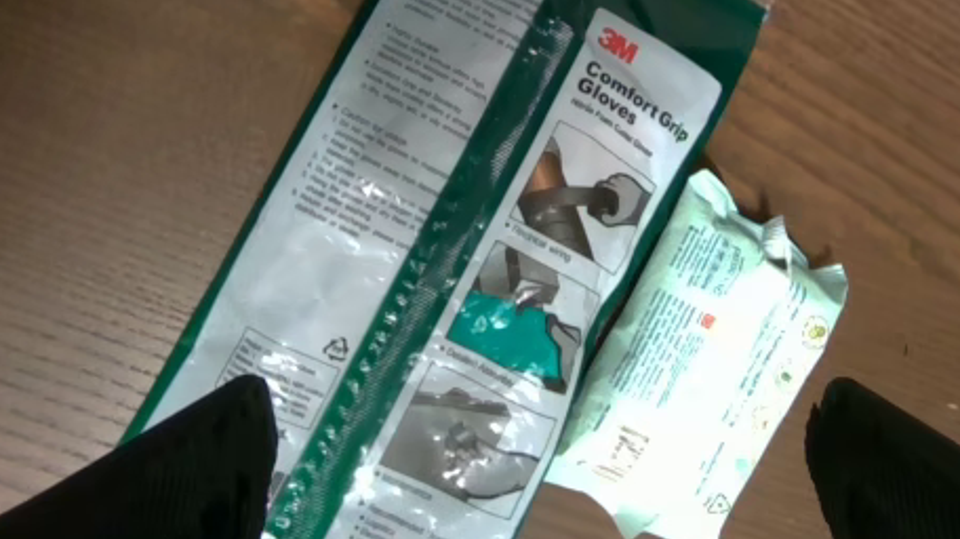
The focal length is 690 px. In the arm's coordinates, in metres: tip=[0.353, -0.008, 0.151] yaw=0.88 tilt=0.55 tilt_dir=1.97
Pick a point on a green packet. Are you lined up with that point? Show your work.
Green packet: at (417, 291)
Going straight down, the gripper lands at: (418, 279)
Gap right in the picture ≈ 0.000 m
Gap up in the picture ≈ -0.004 m
Picture right, in the arm's axes = (cos(yaw), sin(yaw)) = (cos(0.88), sin(0.88)) = (0.637, 0.771)
Picture up, in the arm's axes = (-sin(yaw), cos(yaw)) = (-0.771, 0.637)
Move = gap right × picture right + gap up × picture up = 0.000 × (0.637, 0.771) + (-0.004) × (-0.771, 0.637) = (0.003, -0.003) m
Target = tip + move = (0.353, -0.008) + (0.003, -0.003) = (0.356, -0.011) m
Distance to move = √(0.003² + (-0.003)²) = 0.004 m
Lined up (within 0.02 m)? 0.004 < 0.02, so yes
